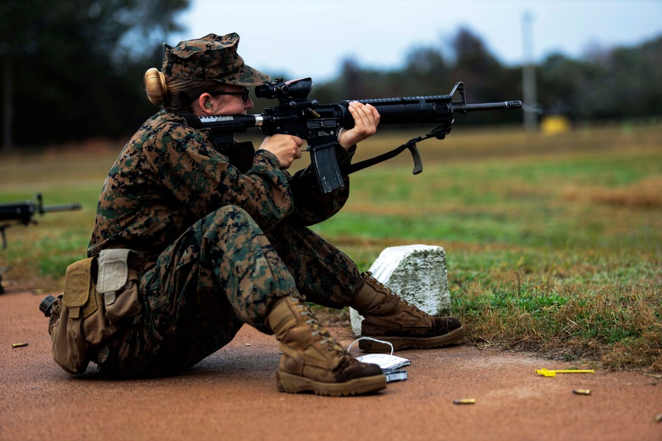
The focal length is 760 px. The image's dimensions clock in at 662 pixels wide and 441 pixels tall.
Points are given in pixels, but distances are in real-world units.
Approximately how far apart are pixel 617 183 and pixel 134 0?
36.5 m

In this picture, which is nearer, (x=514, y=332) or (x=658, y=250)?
(x=514, y=332)

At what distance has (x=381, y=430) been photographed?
3.16 meters

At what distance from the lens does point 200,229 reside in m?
3.72

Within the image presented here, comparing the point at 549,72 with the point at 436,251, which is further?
the point at 549,72

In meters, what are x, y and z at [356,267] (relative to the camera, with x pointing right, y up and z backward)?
(0.15, -0.28, -4.59)

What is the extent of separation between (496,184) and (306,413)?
21883 millimetres

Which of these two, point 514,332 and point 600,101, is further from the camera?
point 600,101

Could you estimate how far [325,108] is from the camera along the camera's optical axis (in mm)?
4570

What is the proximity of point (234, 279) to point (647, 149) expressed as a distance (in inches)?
1330

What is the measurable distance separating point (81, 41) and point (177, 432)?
46.7 metres

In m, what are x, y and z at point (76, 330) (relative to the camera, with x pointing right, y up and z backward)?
(-1.32, -0.57, -3.94)

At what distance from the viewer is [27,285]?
26.5ft

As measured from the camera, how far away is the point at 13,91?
43.3 metres

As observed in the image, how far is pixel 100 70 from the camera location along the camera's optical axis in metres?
46.2

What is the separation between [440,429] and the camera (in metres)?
3.17

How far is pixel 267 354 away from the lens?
488cm

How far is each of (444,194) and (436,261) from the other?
17.8m

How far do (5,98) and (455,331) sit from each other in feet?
141

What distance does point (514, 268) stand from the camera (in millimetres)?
6945

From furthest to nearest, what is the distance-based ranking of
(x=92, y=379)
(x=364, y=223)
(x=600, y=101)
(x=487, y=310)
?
1. (x=600, y=101)
2. (x=364, y=223)
3. (x=487, y=310)
4. (x=92, y=379)

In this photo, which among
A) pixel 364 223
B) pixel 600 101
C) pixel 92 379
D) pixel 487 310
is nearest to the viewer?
pixel 92 379

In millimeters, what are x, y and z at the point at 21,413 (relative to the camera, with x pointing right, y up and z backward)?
(-1497, -933, -3662)
